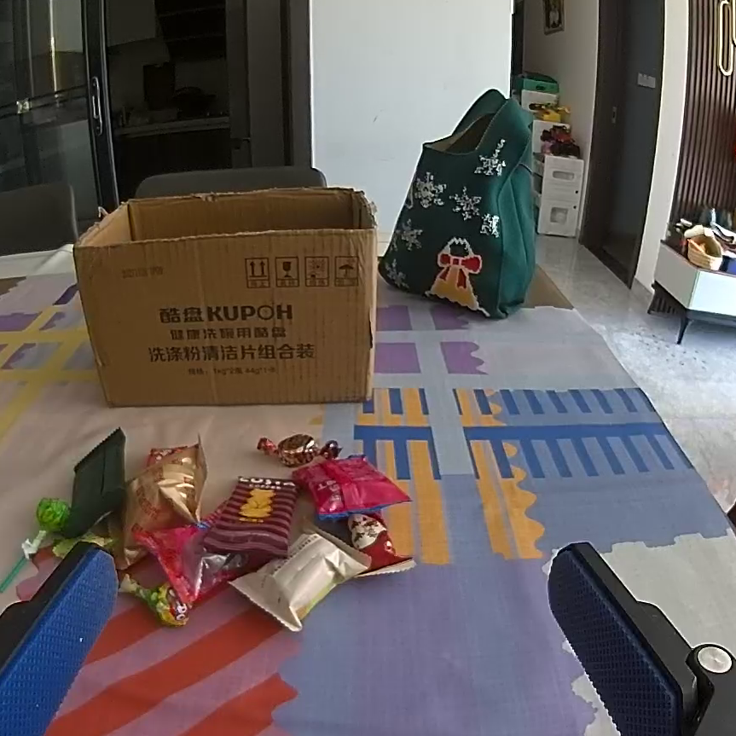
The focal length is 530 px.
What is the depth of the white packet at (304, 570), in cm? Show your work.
Real span ≈ 5.2 cm
Edge pixels: (262, 610), (334, 543)
Span in pixels = √((334 − 262)² + (610 − 543)²) = 98 px
Distance = focal length × real span ÷ span in pixels = 530 × 5.2 ÷ 98 = 28.1 cm
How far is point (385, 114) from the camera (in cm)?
139.4
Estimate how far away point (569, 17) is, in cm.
292.6
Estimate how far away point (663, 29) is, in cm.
180.5
